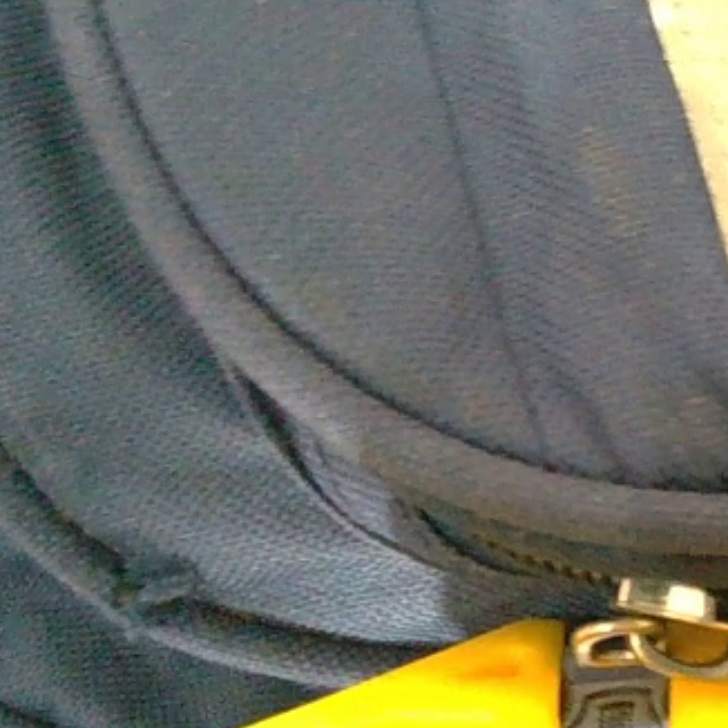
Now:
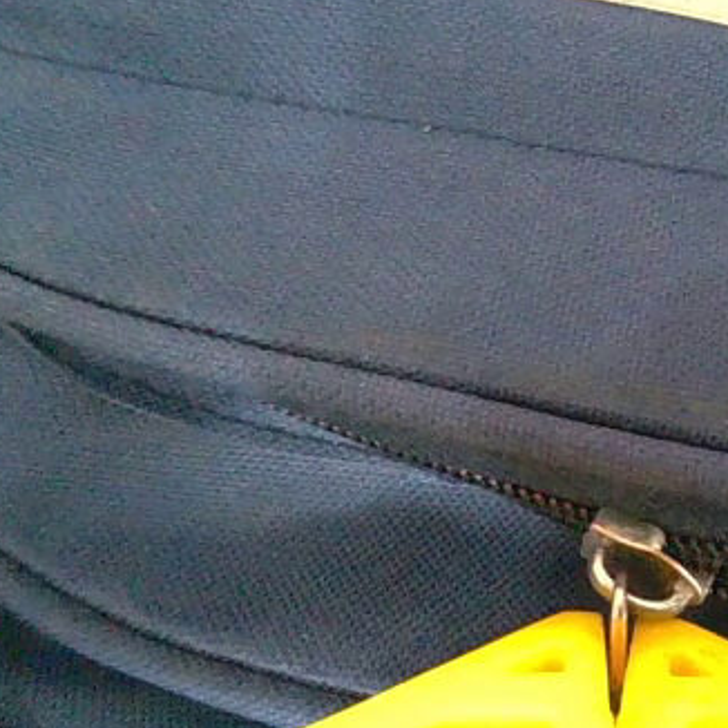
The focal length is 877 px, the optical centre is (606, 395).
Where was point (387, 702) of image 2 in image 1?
on the gripper
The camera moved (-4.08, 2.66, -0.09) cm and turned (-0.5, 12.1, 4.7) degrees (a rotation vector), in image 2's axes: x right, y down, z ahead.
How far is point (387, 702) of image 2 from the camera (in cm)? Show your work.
In image 1: it moves with the camera, so can't triangulate
Estimated depth: about 7.3 cm
